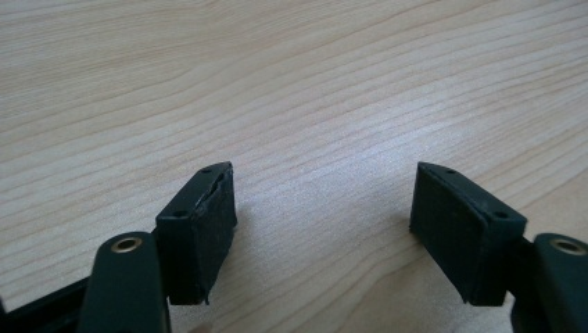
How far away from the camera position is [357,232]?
105 millimetres

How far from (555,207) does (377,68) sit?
0.090 meters

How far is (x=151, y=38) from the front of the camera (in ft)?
0.508

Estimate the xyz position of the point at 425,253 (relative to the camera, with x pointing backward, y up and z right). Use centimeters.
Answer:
(-10.2, -3.0, 4.5)

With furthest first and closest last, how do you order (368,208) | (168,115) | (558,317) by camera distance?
(168,115)
(368,208)
(558,317)

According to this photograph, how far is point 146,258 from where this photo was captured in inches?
2.38

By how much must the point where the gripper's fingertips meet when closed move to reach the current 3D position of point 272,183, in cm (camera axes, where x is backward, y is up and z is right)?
(-0.1, 0.0, -1.8)

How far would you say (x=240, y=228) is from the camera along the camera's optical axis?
0.105 metres

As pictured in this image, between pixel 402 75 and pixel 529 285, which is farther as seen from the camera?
pixel 402 75

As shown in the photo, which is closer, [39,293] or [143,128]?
[39,293]

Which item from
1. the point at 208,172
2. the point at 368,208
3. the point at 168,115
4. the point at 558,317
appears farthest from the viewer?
the point at 168,115

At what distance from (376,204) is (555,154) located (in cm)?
7.9

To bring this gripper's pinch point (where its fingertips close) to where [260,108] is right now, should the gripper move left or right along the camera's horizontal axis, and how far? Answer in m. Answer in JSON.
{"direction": "left", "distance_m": 0.025}

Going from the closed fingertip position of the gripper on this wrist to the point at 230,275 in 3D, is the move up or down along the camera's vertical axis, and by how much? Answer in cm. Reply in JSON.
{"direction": "down", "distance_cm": 2.9}

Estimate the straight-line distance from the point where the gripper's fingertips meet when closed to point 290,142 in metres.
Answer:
0.023

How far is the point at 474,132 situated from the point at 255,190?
0.095 meters

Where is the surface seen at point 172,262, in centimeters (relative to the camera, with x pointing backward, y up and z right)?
(-6.7, -2.2, -2.7)

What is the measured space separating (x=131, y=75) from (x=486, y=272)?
6.11 inches

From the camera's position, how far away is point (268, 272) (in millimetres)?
98

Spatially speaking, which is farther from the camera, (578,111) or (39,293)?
(578,111)

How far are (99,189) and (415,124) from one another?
129 millimetres

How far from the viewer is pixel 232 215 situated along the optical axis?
96mm

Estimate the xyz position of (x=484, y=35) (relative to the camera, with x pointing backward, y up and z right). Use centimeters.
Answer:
(-15.7, 6.9, 10.2)

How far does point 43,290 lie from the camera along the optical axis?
95 millimetres

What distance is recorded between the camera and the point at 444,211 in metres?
0.070

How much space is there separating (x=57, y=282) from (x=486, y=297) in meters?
0.122

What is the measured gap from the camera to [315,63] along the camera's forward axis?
0.146 metres
